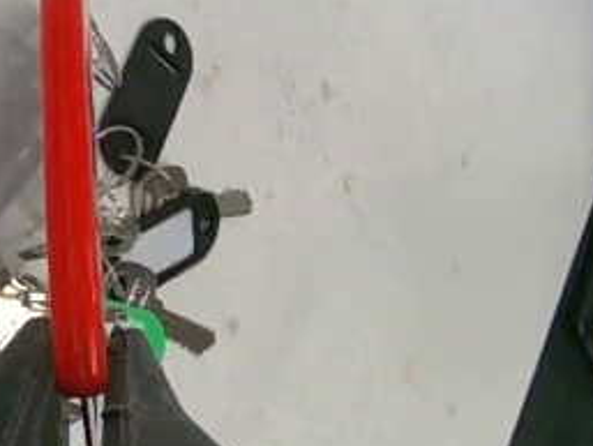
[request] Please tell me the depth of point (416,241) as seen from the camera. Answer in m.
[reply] 0.399
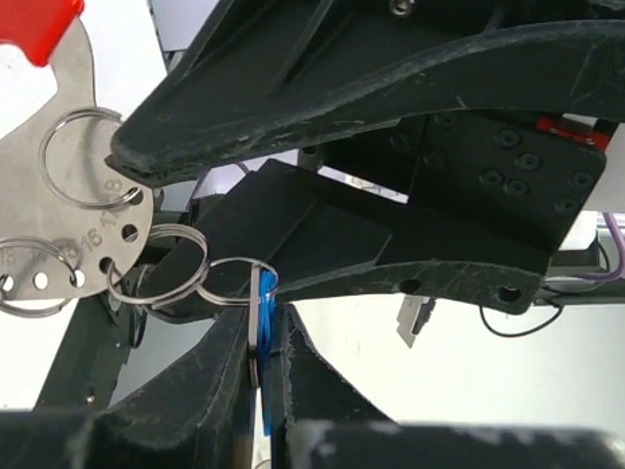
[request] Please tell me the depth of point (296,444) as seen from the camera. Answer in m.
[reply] 0.032
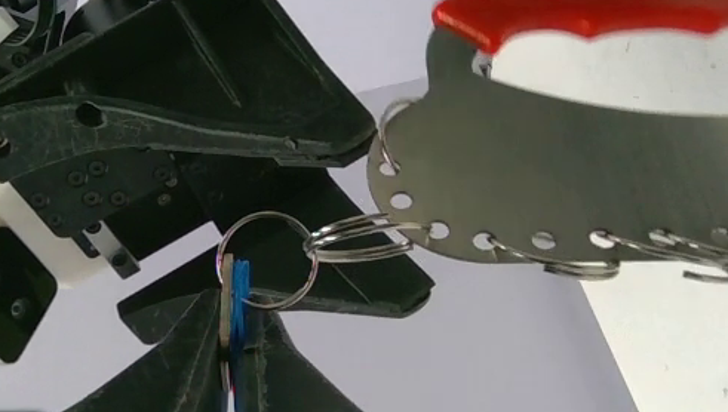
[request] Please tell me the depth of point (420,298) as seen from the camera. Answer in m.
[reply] 0.205
